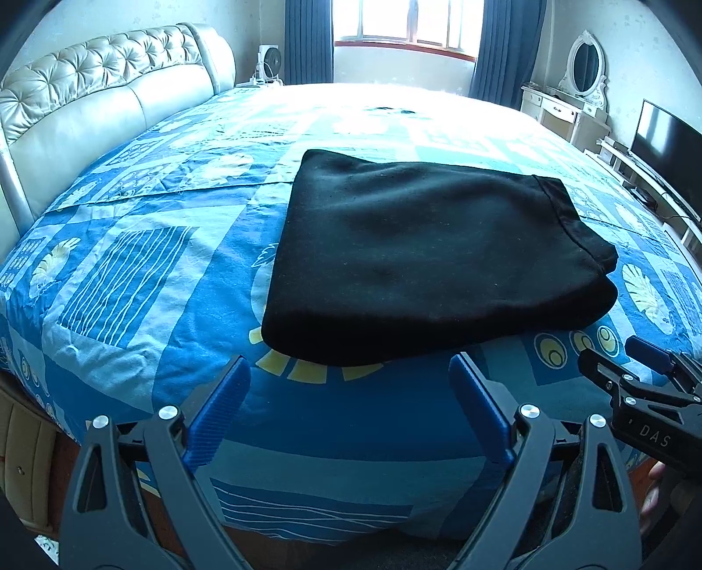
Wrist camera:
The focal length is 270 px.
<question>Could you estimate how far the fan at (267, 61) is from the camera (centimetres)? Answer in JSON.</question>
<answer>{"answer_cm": 173.2}</answer>
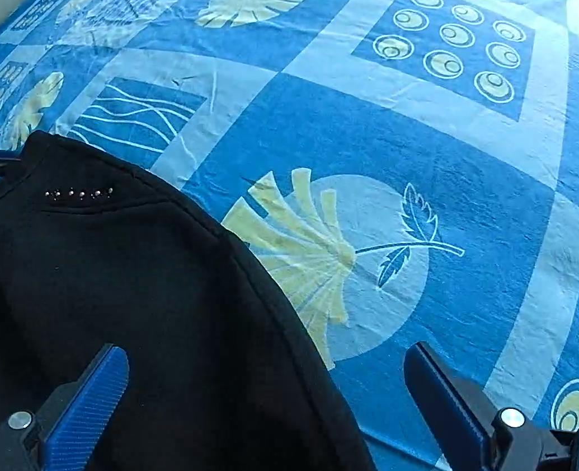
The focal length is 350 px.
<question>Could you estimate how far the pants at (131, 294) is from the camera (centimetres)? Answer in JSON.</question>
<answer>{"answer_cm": 18.4}</answer>
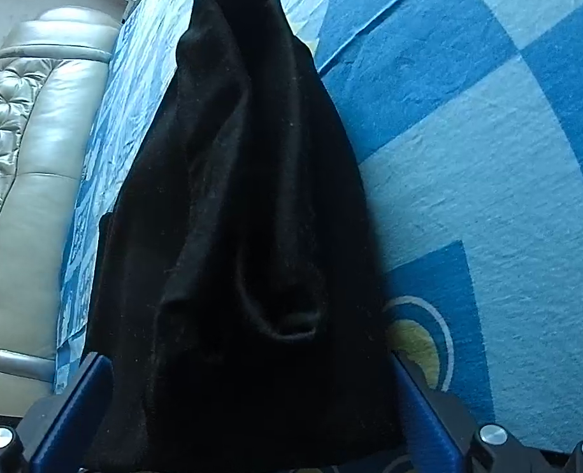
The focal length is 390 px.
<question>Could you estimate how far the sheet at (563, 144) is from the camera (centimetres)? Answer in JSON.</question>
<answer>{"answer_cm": 7.8}</answer>
